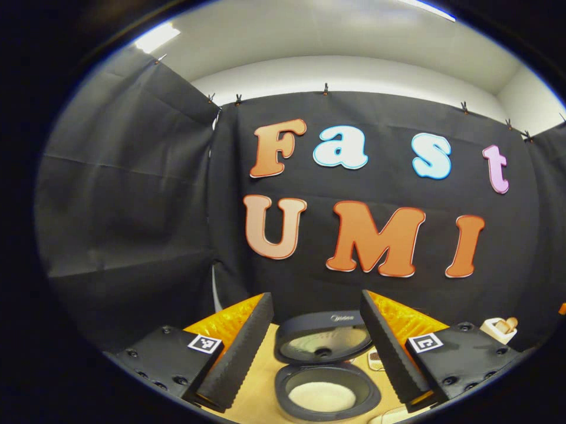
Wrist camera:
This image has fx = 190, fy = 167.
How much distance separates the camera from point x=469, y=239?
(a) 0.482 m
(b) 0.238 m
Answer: a
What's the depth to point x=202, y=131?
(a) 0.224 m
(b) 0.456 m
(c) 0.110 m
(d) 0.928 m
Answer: d
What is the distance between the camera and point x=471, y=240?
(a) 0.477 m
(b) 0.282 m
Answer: a
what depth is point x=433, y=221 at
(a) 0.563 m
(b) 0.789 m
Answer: a
